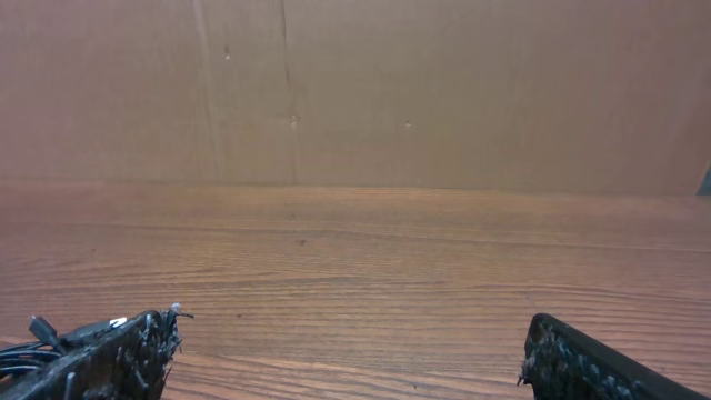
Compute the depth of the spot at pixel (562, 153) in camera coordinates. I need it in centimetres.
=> 57.6 centimetres
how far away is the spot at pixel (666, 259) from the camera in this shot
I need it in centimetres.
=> 42.0 centimetres
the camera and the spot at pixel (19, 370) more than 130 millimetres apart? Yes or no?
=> yes
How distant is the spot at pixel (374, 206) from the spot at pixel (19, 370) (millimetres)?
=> 429 millimetres
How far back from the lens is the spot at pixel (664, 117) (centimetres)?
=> 53.6 centimetres
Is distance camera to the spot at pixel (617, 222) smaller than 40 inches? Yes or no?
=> yes
